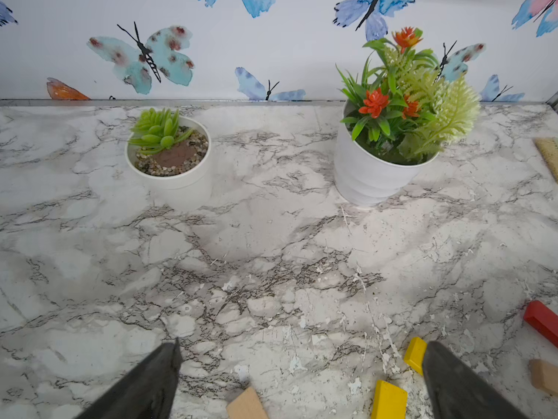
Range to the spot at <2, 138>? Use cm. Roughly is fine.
39

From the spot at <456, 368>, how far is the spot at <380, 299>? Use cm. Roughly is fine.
26

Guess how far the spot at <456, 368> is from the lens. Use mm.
73

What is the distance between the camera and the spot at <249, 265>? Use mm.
327

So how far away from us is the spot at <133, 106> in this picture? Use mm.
446

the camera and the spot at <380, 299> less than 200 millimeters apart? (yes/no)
no

